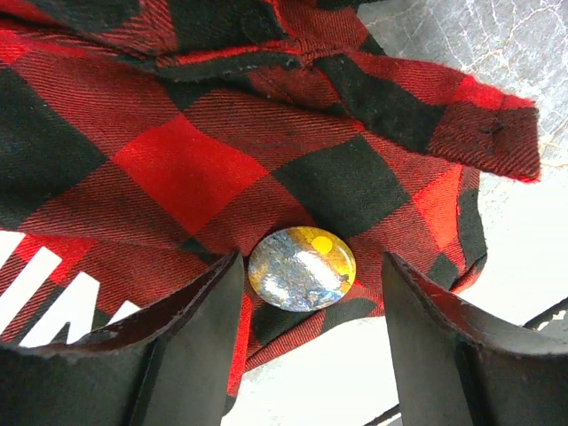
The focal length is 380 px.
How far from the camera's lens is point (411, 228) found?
0.15 m

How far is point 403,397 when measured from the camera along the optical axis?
0.11m

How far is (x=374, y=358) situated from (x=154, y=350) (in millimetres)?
180

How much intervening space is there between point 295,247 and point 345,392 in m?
0.13

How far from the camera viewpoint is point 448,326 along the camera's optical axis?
7.7cm

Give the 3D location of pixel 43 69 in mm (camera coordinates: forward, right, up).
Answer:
(122, -72, 43)

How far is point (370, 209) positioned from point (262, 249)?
44 millimetres

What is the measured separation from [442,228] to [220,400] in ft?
0.35

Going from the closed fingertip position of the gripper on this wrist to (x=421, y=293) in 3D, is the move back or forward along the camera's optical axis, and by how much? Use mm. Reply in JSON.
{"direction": "back", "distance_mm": 51}

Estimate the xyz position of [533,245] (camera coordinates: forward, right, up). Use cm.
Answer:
(20.8, 14.4, -1.9)

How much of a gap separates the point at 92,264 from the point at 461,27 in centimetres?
18.4

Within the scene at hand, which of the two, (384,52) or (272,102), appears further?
(384,52)

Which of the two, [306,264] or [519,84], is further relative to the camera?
[519,84]

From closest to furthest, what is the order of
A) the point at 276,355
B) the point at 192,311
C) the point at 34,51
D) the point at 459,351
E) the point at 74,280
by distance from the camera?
1. the point at 459,351
2. the point at 192,311
3. the point at 34,51
4. the point at 74,280
5. the point at 276,355

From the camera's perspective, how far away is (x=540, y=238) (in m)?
0.21

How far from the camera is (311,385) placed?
22.2cm

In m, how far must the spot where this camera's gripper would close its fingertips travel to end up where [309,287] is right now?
0.01

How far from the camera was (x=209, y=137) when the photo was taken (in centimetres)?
12.4

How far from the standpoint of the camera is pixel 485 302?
0.22 m

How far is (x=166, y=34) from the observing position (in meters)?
0.07

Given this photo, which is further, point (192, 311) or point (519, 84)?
point (519, 84)

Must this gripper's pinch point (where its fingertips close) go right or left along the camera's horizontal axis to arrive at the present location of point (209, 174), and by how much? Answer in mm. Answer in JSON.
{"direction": "left", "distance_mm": 38}

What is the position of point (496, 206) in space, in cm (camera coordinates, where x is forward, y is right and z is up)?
(19.8, 11.6, 0.4)

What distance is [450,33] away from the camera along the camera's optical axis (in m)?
0.17

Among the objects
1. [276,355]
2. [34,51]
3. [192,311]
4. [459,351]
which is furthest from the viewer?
[276,355]

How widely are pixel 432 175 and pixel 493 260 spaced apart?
0.340ft

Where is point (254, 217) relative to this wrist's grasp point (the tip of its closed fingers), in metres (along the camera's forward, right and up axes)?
(-0.004, -0.022, 0.017)
